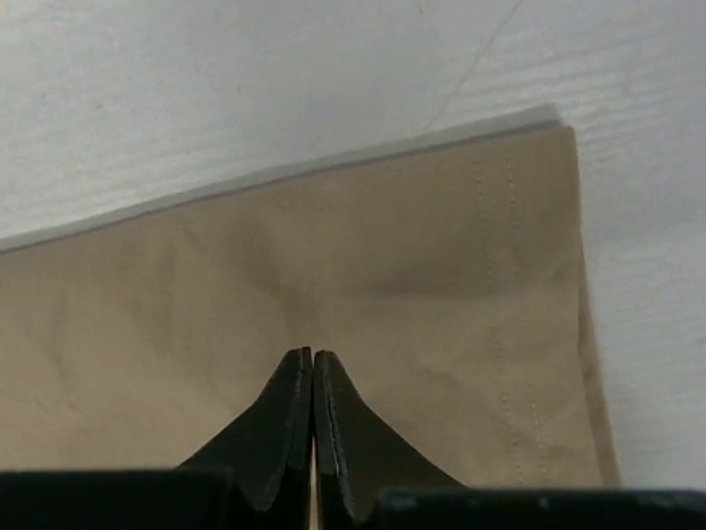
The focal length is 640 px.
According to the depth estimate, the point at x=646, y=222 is 16.2 cm from the camera.
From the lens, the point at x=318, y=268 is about 17.3 cm away.
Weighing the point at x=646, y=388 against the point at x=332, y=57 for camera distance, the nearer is the point at x=332, y=57.
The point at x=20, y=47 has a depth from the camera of 14.8 cm.
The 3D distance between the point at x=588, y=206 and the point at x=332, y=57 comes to 7.2 cm.
